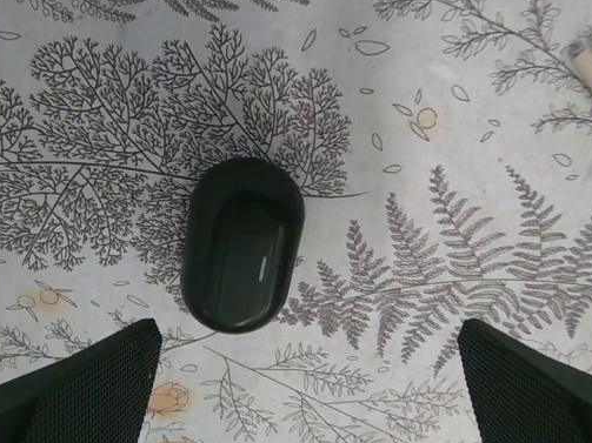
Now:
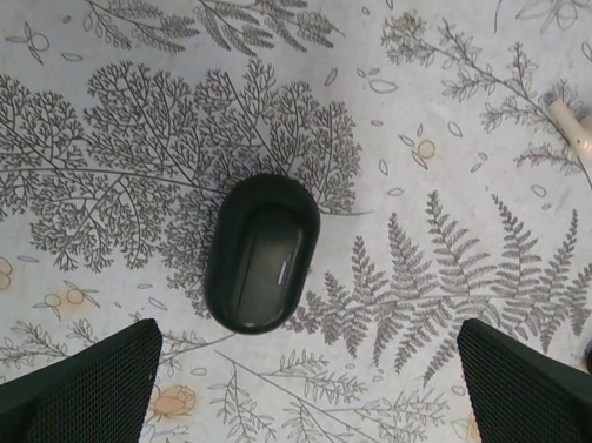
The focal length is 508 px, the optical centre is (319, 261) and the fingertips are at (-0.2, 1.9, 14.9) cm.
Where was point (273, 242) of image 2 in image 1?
[250, 236]
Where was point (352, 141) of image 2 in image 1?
[339, 114]
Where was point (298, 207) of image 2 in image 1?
[277, 195]
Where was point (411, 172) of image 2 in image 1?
[410, 145]
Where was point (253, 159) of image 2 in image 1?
[226, 140]
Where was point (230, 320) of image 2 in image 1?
[210, 319]
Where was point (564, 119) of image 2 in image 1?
out of view
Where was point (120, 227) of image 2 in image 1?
[87, 222]
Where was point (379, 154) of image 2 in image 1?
[371, 127]
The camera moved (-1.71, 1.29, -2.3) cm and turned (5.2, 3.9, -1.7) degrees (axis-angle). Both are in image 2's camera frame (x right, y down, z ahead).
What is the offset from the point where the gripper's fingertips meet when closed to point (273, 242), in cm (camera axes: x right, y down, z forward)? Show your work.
Match in image 1: (250, 236)
Lens distortion: small
Without the rotation = (250, 236) rotated by (-5.2, -3.9, 1.7) degrees = (215, 280)
Parallax in x = 215 - 273 = -58 px
Pixels from centre = 215 - 319 = -104 px
Depth = (focal length * move right - pixels from centre * move ahead) / parallax = (508 * (-1.71) - (-104) * (-2.3)) / (-58) = (-868.68 - 239.2) / (-58) = -1107.88 / (-58) = 19.1 cm
Right of the camera = (x - centre x) * depth / focal length = (273 - 319) * 19.1 / 508 = -1.7 cm
Down from the camera = (y - centre y) * depth / focal length = (242 - 261) * 19.1 / 508 = -0.7 cm
From the fingertips = (right, down, depth) - fingertips = (-1.7, -0.7, 19.1) - (-0.2, 1.9, 14.9) = (-1.5, -2.6, 4.2) cm
Between the fingers? no
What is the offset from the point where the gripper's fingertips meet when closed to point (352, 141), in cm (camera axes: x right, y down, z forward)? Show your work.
Match in image 1: (339, 114)
Lens distortion: small
Without the rotation = (339, 114) rotated by (-5.2, -3.9, 1.7) degrees = (308, 163)
Parallax in x = 308 - 352 = -44 px
Pixels from centre = 308 - 319 = -11 px
Depth = (focal length * move right - pixels from centre * move ahead) / parallax = (508 * (-1.71) - (-11) * (-2.3)) / (-44) = (-868.68 - 25.3) / (-44) = -893.98 / (-44) = 20.3 cm
Right of the camera = (x - centre x) * depth / focal length = (352 - 319) * 20.3 / 508 = 1.3 cm
Down from the camera = (y - centre y) * depth / focal length = (141 - 261) * 20.3 / 508 = -4.8 cm
From the fingertips = (right, down, depth) - fingertips = (1.3, -4.8, 20.3) - (-0.2, 1.9, 14.9) = (1.5, -6.7, 5.4) cm
Between the fingers? no
